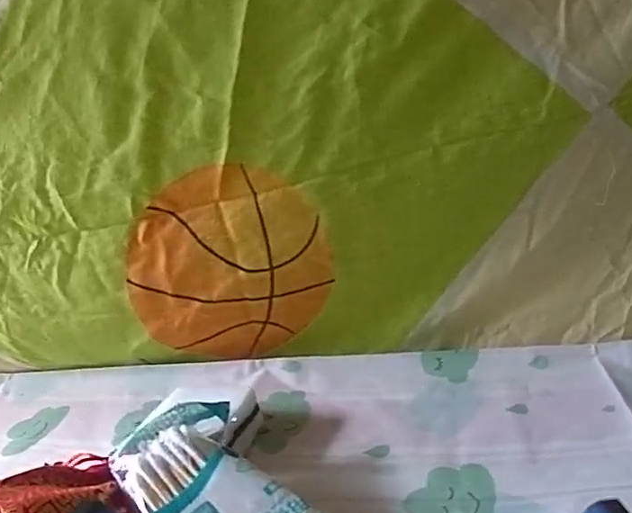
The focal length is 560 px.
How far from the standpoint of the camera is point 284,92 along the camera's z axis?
0.320 metres

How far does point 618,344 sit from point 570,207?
108mm

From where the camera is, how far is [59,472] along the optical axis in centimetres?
23.4

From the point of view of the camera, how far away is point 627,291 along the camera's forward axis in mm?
359

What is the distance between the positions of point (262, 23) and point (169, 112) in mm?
79

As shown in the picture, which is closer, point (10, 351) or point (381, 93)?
point (381, 93)

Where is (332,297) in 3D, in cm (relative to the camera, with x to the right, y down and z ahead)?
(1.1, 2.8, 37.8)

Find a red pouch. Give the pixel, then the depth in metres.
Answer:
(31, 506), 0.201 metres

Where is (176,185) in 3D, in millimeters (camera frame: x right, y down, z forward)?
(-89, -47, 346)

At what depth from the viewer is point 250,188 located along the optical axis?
34.2 cm

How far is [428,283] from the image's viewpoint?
372mm

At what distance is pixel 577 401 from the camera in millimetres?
298

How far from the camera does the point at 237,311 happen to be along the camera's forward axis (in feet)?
1.255

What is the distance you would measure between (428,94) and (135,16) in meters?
0.187

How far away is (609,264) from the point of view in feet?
1.164

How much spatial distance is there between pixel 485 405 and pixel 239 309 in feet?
0.586

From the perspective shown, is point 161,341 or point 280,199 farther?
point 161,341

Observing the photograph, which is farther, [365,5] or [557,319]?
[557,319]
